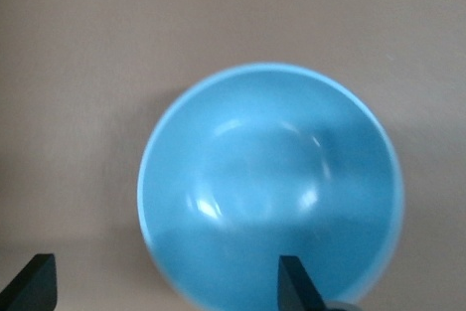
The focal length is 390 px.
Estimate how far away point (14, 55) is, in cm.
24.9
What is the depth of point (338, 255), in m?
0.214
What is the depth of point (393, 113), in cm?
24.9
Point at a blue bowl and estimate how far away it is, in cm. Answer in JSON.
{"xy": [268, 163], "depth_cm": 23.4}
